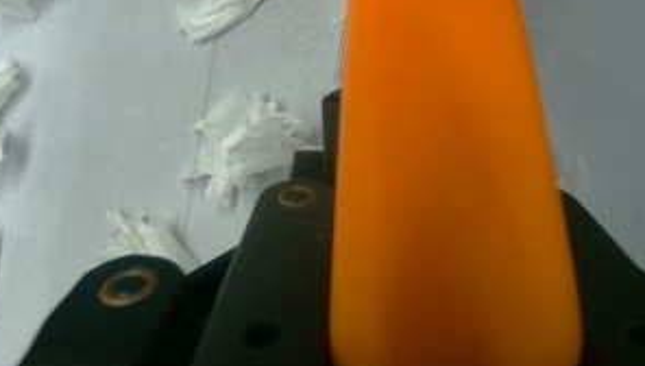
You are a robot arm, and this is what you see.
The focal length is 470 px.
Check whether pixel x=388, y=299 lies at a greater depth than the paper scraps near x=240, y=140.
no
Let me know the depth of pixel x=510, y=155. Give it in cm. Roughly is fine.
6 cm from the camera.
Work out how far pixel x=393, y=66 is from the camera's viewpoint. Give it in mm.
Roughly 69 mm.
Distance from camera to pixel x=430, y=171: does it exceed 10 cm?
no
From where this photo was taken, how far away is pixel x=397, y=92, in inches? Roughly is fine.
I'd say 3 in.
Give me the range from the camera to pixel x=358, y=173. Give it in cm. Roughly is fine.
7 cm or so.
